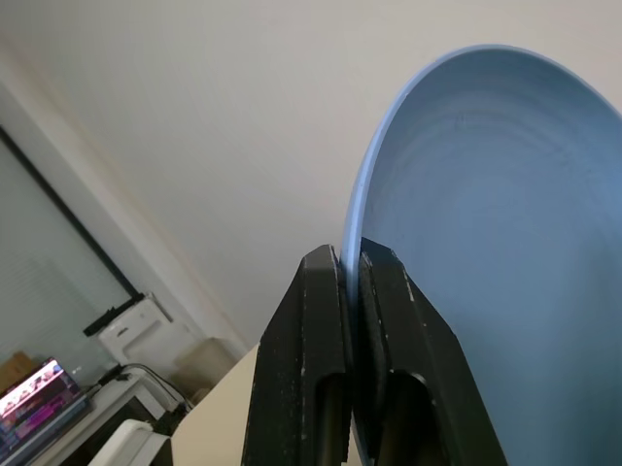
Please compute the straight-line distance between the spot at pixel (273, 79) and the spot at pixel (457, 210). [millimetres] 745
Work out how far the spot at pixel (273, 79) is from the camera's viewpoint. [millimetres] 807
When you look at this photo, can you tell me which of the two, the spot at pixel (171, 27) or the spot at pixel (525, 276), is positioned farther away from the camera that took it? spot at pixel (171, 27)
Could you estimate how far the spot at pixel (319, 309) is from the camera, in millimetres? 68
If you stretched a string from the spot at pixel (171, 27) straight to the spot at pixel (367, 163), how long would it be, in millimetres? 964
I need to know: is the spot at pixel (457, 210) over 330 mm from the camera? No
